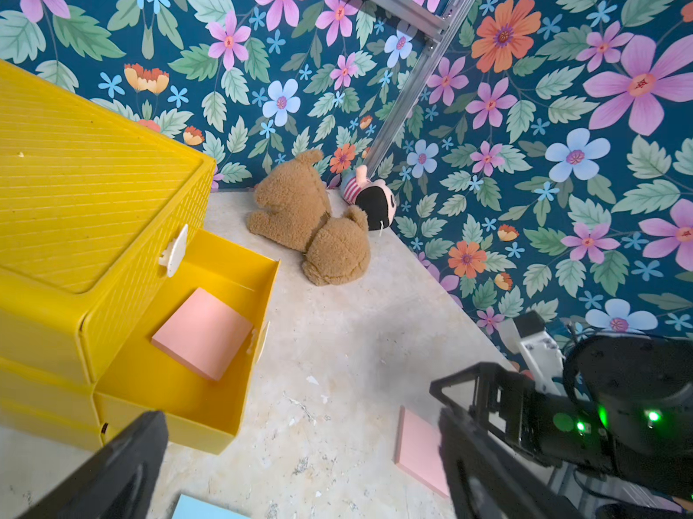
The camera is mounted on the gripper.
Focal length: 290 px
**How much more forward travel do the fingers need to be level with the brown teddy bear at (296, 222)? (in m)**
0.421

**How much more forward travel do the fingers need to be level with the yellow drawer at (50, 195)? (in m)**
0.118

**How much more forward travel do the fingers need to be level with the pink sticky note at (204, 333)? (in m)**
0.177

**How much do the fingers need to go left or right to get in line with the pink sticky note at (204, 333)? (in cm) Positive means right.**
-10.8

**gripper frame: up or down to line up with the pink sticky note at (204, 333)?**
down

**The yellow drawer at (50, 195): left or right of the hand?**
left

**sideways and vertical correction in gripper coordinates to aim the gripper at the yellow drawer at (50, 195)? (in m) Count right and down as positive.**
[-0.161, -0.041]

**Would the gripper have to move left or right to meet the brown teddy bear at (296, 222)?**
left

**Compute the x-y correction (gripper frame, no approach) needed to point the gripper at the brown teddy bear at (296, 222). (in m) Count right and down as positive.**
[-0.019, 0.085]

